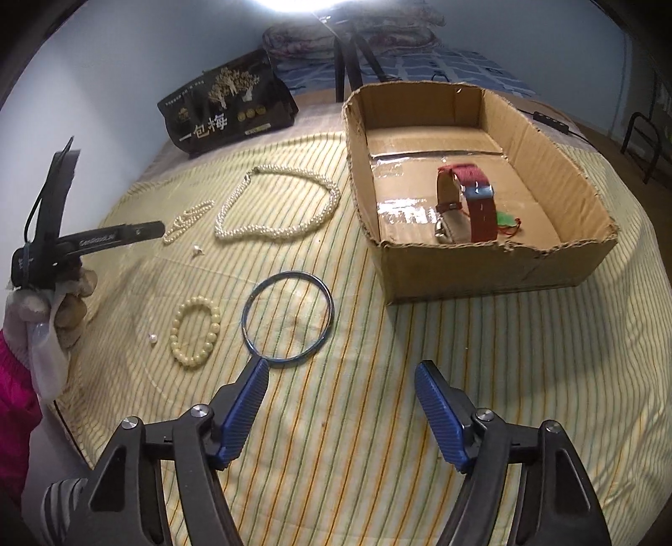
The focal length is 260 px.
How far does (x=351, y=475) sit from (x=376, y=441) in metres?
0.025

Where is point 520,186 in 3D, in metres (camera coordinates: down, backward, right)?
(-0.101, -0.187, 0.174)

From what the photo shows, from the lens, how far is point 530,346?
127mm

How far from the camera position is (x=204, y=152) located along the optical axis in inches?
15.40

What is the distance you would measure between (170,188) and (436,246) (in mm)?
429

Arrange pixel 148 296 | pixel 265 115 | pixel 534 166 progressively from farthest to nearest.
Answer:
pixel 265 115, pixel 148 296, pixel 534 166

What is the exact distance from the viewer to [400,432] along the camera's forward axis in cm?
12.5

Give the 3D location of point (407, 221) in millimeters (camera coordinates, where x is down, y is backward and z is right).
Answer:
(-54, -190, 53)

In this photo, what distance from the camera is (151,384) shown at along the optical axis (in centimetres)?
17.3

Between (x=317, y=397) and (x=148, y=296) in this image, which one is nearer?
(x=317, y=397)

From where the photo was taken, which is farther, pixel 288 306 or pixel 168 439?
pixel 288 306

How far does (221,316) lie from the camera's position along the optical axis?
0.622 feet

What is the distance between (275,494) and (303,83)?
834mm

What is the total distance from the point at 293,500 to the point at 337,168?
291 mm

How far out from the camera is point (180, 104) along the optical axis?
30.2 cm

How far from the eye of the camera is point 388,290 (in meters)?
0.144

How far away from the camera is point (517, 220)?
0.159m
